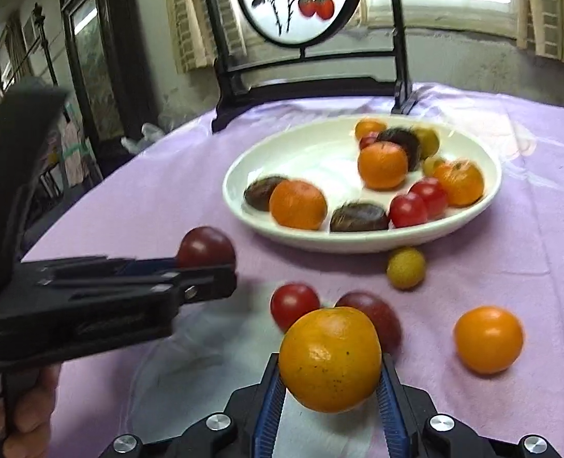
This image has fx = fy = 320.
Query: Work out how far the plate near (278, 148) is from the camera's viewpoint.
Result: Looks like 36.8 centimeters.
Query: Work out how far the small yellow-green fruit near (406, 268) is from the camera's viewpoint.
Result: Looks like 18.2 centimeters.
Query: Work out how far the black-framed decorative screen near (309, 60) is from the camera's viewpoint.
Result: Looks like 49.9 centimeters.
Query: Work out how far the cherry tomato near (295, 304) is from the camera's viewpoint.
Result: Looks like 17.3 centimeters.
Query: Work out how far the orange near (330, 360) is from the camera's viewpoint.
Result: Looks like 9.0 centimeters.
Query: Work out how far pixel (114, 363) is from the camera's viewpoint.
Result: Looks like 19.7 centimeters.
